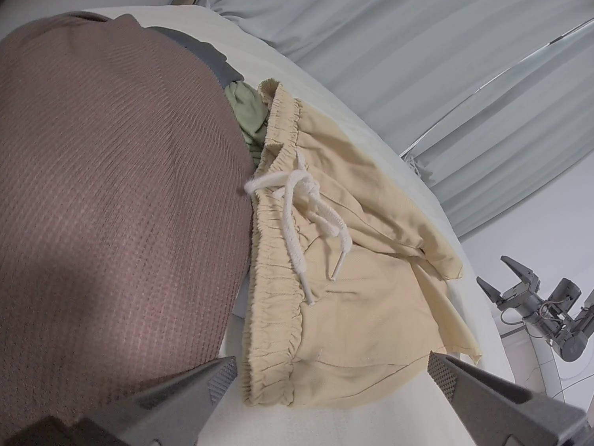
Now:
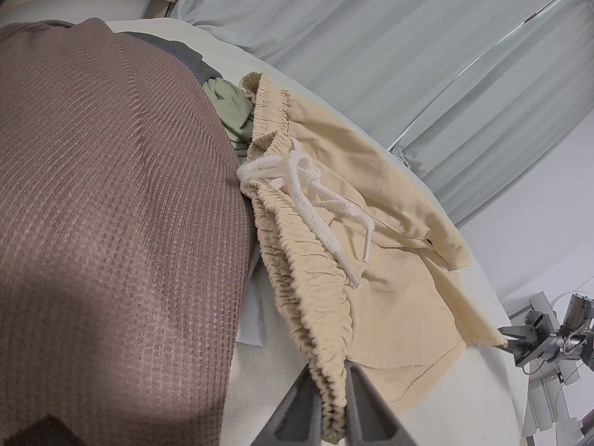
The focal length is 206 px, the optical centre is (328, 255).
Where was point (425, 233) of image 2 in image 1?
[417, 242]
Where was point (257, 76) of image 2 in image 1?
[275, 84]
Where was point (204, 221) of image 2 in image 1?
[217, 215]
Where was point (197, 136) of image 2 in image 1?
[217, 140]
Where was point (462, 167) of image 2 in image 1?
[472, 180]
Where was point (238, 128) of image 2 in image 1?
[253, 132]
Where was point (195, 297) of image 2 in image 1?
[205, 273]
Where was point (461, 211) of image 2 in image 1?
[468, 224]
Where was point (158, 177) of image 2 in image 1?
[184, 177]
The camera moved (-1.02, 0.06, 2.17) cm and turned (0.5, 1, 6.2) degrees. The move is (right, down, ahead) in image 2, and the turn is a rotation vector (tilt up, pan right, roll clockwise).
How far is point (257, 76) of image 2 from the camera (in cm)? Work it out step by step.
Same point in image 1: (275, 84)
Lens distortion: too large to triangulate
Depth ≈ 16.1 cm
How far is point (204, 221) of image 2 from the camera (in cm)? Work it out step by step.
Same point in image 1: (217, 215)
Lens distortion: too large to triangulate
Depth ≈ 8.2 cm
